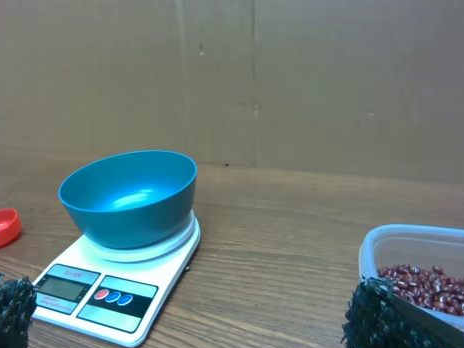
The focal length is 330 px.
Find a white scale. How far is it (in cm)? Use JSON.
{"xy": [105, 286], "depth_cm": 34.6}
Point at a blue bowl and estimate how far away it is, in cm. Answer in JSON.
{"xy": [125, 195], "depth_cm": 47.0}
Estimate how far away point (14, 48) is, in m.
0.78
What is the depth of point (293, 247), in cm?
41.1
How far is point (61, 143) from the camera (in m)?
0.85
